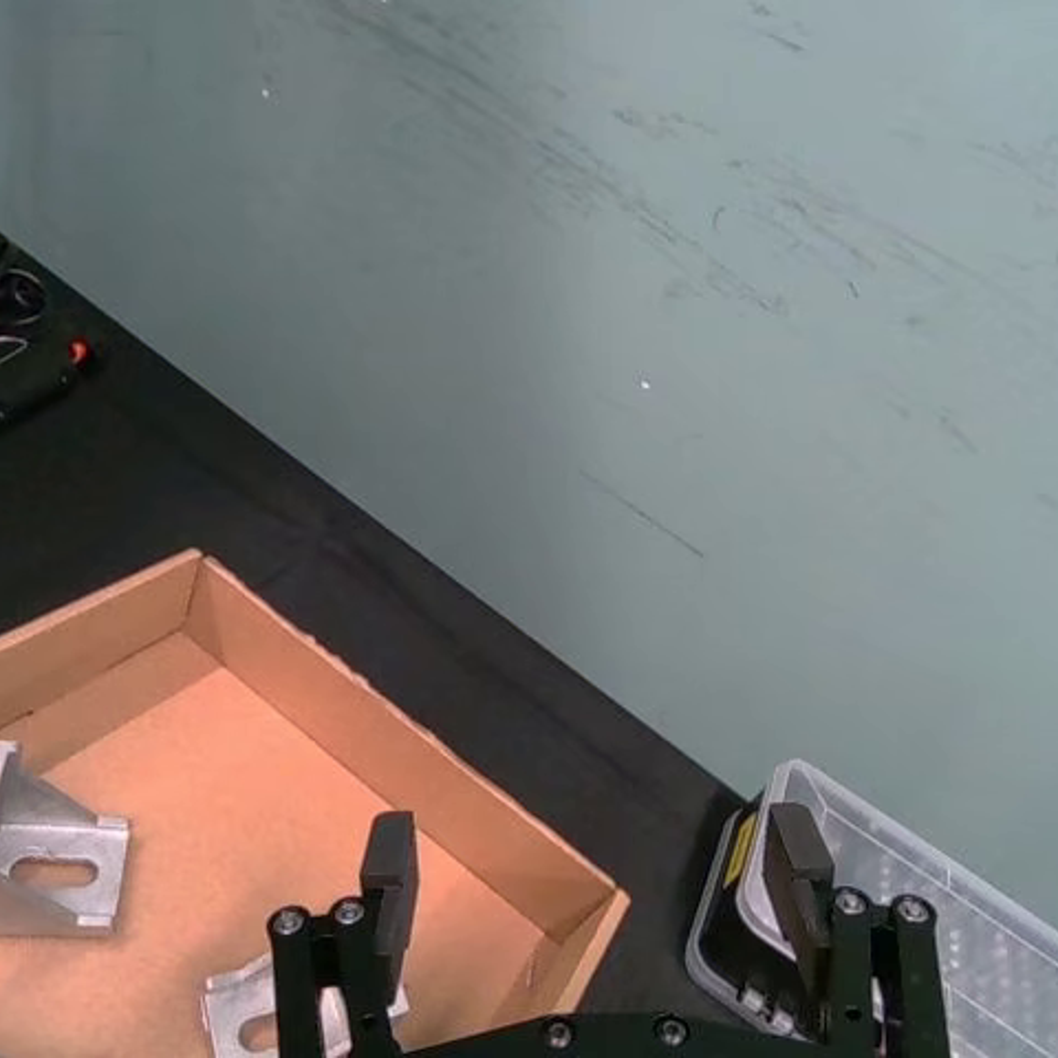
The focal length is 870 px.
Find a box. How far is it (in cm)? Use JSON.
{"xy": [166, 699], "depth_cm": 31.5}
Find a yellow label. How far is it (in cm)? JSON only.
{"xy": [743, 838], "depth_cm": 34.9}
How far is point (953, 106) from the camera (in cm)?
49.8
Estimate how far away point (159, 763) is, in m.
0.295
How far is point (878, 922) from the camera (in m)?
0.133
